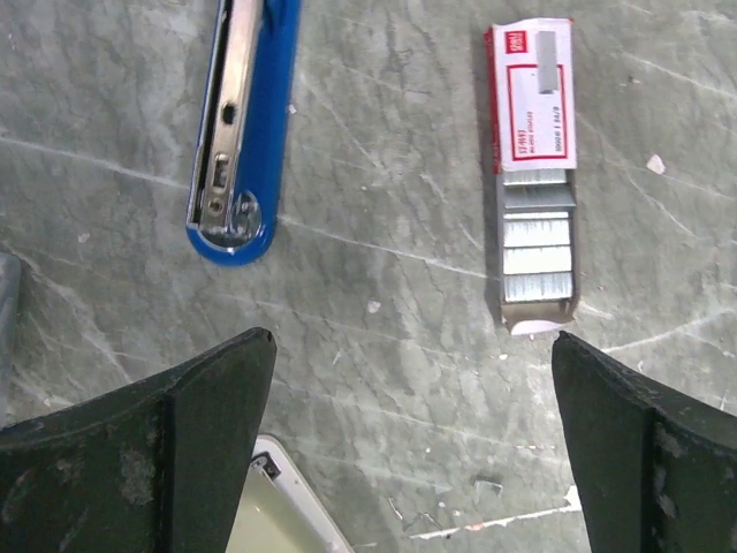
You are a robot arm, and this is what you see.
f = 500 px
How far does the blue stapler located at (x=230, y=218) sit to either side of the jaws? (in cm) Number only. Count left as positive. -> +8.4
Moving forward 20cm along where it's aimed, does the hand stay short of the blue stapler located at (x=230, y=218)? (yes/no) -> no
